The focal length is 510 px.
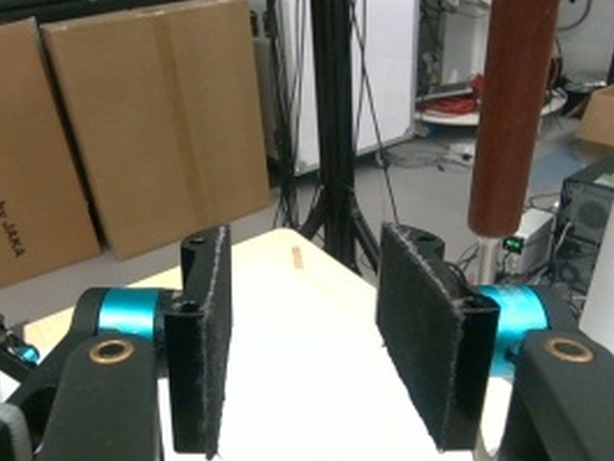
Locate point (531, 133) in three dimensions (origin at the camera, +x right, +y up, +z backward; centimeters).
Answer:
(6.8, 3.0, -16.2)

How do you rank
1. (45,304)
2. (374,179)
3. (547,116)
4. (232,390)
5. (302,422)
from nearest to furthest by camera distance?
1. (302,422)
2. (232,390)
3. (45,304)
4. (374,179)
5. (547,116)

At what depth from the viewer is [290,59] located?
1589mm

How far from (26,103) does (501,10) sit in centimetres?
188.2

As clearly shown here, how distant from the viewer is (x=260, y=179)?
7.292 ft

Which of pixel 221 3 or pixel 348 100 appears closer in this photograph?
pixel 348 100

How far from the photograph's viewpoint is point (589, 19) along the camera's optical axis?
9.830 feet

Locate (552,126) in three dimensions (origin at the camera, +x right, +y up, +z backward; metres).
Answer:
(1.340, 0.572, -2.936)

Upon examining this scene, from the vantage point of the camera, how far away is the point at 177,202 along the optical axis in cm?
203.4

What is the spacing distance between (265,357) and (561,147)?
255.6 centimetres

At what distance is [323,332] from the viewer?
596 millimetres

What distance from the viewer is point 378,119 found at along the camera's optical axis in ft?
8.213

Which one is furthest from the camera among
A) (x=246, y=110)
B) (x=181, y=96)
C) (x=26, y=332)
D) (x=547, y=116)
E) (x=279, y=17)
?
(x=547, y=116)

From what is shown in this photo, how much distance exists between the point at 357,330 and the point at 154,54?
59.72 inches

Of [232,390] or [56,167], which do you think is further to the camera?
[56,167]

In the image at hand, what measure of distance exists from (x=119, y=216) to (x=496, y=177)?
192.4cm

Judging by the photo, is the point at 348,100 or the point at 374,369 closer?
the point at 374,369

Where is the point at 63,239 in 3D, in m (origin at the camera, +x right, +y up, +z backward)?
(-0.969, -0.036, -1.916)

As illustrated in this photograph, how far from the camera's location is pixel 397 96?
8.280 ft

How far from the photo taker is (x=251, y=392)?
51.8 cm

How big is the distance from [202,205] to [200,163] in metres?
0.184

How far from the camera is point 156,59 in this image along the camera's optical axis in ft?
5.851

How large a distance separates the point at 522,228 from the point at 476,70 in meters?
1.540
